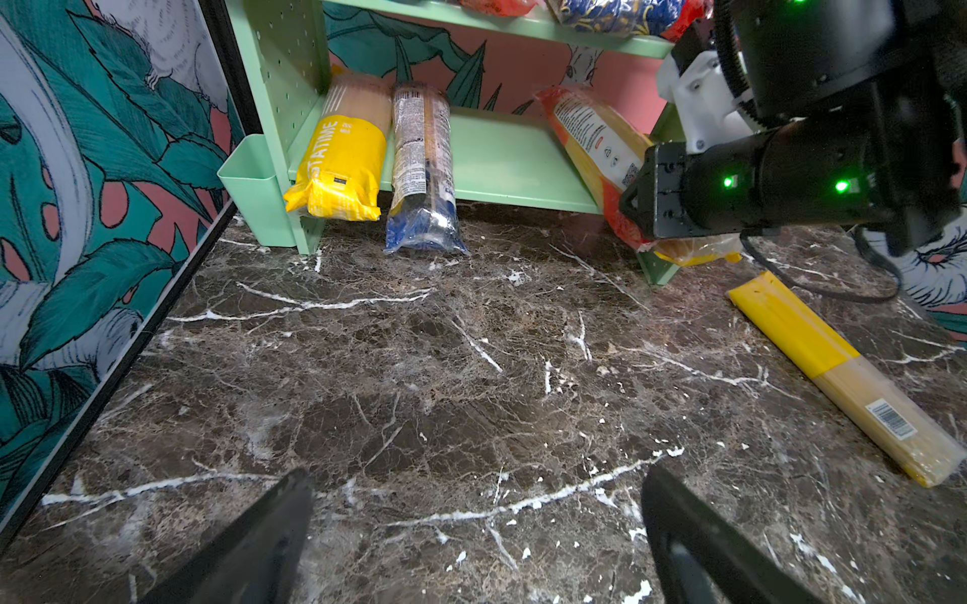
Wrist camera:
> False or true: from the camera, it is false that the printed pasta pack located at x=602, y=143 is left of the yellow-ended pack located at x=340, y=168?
True.
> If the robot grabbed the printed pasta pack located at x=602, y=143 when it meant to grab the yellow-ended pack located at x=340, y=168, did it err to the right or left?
Right.
